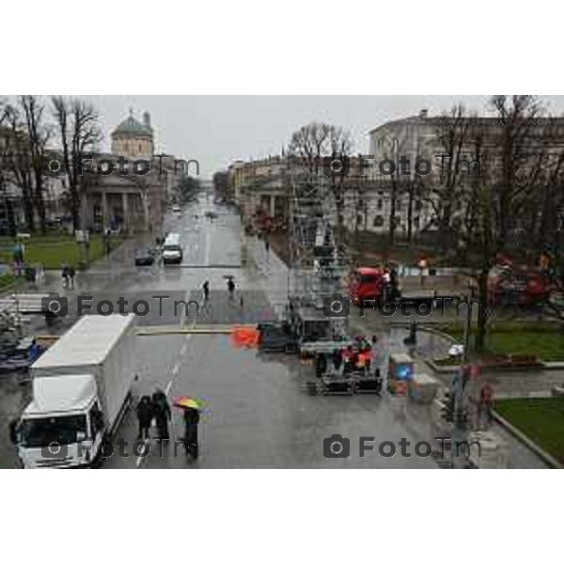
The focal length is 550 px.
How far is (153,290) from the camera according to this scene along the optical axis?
33625mm

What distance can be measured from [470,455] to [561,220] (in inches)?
467

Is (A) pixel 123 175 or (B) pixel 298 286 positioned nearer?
(B) pixel 298 286

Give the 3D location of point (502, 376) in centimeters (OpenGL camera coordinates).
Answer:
(763, -327, -1894)

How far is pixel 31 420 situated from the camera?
12.1m

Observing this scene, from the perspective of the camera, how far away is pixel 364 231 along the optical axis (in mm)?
72125

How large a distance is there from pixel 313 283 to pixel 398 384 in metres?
5.73

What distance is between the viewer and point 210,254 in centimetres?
5269

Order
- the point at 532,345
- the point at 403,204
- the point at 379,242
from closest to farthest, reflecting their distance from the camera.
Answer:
the point at 532,345
the point at 379,242
the point at 403,204

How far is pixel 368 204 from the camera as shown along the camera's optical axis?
244 feet

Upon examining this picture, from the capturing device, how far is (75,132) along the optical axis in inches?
2435

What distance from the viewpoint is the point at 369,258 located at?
48844 millimetres

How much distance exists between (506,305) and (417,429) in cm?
1651

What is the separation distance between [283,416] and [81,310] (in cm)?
1681

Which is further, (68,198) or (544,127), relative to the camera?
(68,198)

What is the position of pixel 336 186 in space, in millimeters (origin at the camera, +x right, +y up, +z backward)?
(5871, 10187, -58406)

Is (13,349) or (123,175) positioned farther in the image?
(123,175)

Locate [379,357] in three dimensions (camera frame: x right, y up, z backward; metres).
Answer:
(3.75, -2.92, -21.11)

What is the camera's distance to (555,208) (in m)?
21.8

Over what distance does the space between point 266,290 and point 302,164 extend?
47.5ft

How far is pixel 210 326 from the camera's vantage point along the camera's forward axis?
25.2 meters

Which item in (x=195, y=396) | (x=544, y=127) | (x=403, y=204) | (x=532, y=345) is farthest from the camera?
(x=403, y=204)

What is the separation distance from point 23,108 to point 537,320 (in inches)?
2381
